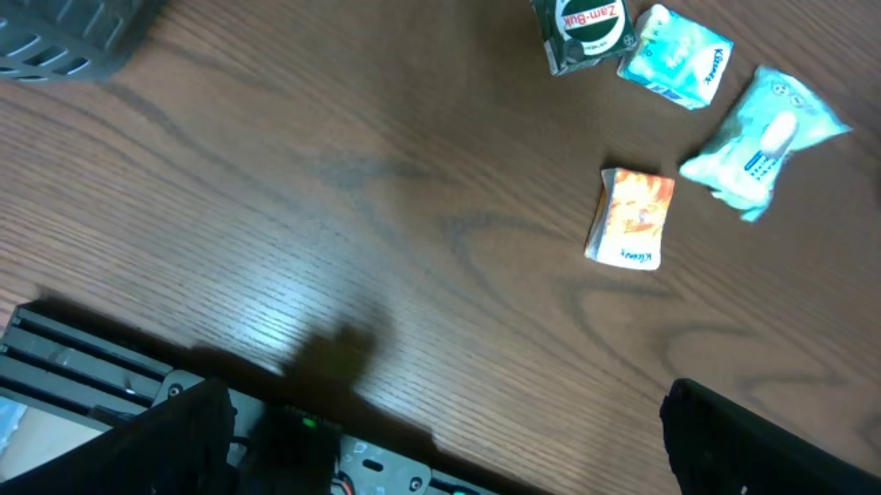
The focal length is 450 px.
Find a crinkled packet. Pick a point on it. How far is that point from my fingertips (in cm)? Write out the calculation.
Where the fingertips would meet: at (439, 406), depth ≈ 9.5 cm
Crinkled packet: at (781, 121), depth ≈ 36.8 cm
Forward = object depth − fingertip depth = 36.8 − 9.5 = 27.3 cm
Right of the fingertips ≈ 28.2 cm
Down from the fingertips ≈ -14.0 cm
Distance = √(forward² + right² + down²) = √(27.3² + 28.2² + (-14.0)²) = 41.7 cm
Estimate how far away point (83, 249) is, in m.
0.31
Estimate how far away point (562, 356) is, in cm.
37.2
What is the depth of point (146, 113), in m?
0.31
